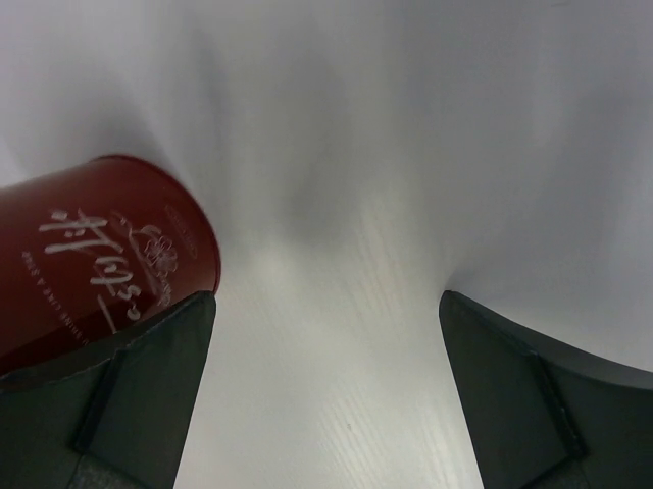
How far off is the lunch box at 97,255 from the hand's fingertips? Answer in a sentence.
The lunch box at 97,255 lies roughly 7.7 centimetres from the fingertips.
